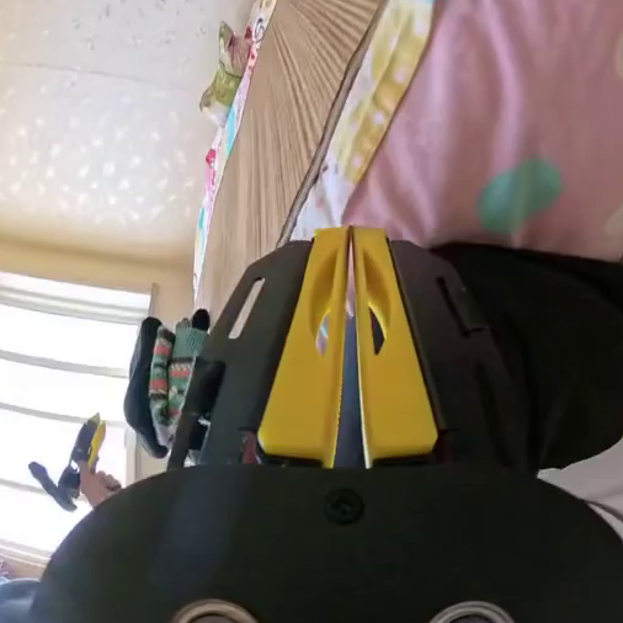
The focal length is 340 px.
Camera distance of point (105,214), in cm?
211cm
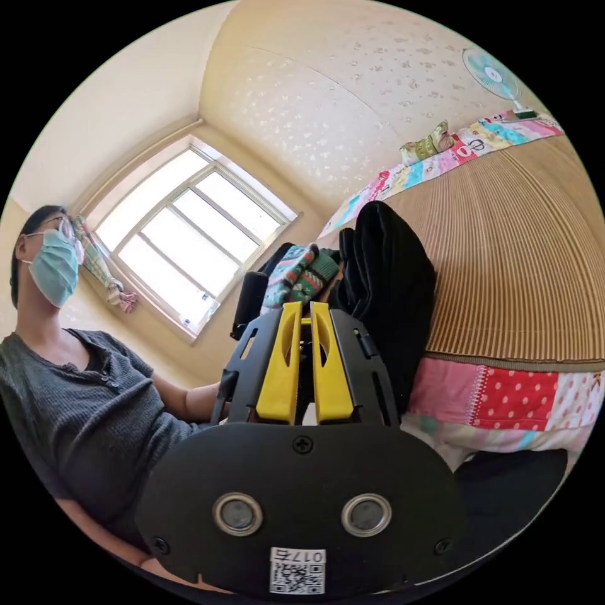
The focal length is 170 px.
Camera distance of point (303,256), in cm?
66cm
